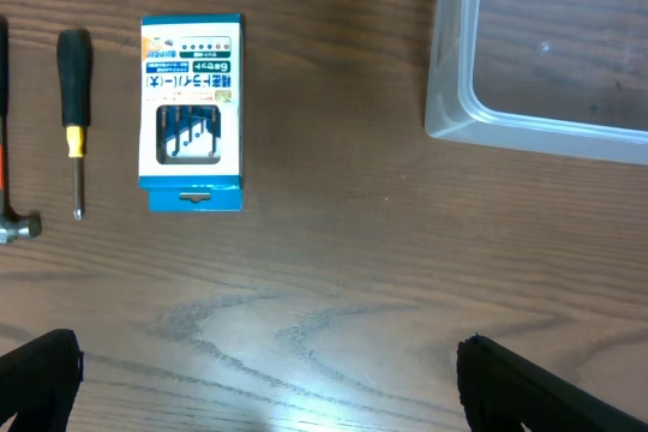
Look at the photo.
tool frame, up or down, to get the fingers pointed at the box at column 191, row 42 up
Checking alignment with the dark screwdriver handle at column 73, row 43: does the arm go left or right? left
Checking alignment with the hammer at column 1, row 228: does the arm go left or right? left
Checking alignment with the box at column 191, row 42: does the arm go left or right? left
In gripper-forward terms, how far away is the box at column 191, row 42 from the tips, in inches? 9.8 in
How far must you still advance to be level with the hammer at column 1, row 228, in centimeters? 19.9 cm
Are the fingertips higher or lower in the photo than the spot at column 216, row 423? higher
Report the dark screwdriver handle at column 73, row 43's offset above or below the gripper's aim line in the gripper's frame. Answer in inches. 2.4 in up
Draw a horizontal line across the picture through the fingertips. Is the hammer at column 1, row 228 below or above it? above
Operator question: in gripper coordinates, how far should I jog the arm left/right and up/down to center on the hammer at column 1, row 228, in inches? 8.4 in left; 2.8 in down
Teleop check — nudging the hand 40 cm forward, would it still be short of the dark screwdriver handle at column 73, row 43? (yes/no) no
